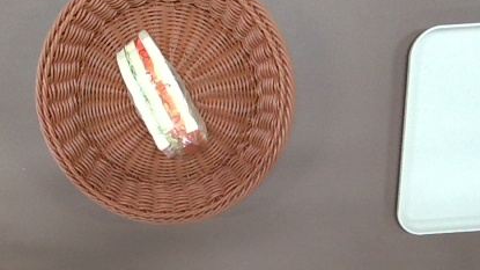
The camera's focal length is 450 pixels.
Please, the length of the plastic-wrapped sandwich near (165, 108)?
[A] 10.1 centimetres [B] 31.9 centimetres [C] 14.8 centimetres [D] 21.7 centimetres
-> [C]
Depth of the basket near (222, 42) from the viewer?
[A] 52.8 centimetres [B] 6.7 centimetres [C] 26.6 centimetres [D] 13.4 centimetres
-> [A]
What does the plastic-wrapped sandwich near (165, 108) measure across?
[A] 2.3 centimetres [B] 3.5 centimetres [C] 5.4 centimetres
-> [C]
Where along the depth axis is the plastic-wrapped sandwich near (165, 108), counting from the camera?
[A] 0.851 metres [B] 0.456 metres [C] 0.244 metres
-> [B]
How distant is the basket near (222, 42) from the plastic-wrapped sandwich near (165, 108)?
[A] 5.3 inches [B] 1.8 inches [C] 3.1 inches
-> [A]
